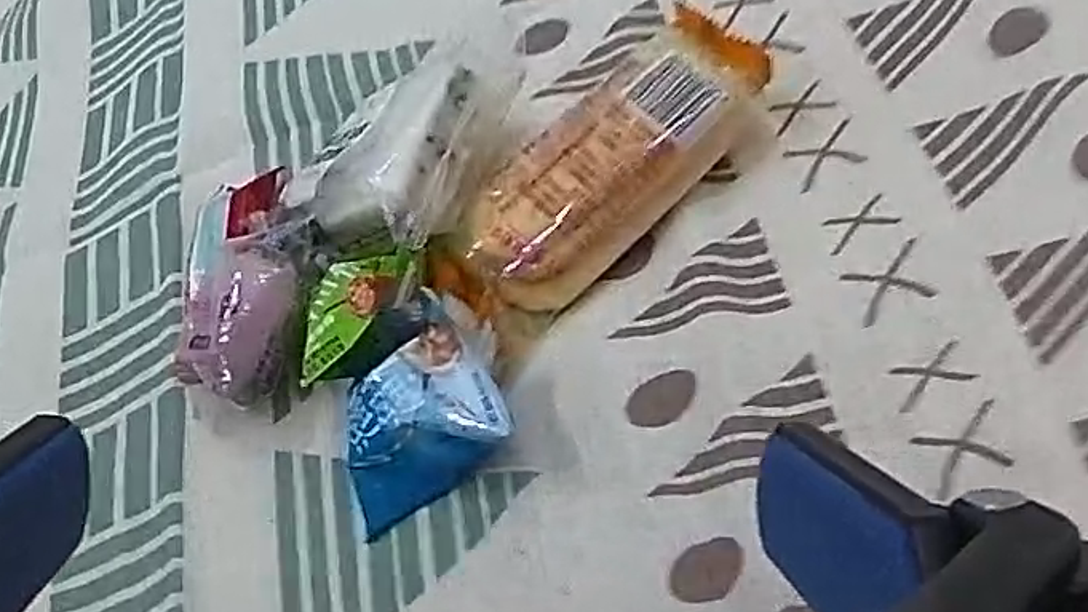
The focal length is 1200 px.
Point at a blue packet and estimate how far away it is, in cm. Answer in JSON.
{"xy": [422, 413], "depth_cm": 27.3}
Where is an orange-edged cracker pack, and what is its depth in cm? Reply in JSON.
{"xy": [598, 165], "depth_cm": 30.0}
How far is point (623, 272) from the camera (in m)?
0.30
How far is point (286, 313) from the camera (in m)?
0.32
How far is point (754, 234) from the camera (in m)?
0.29
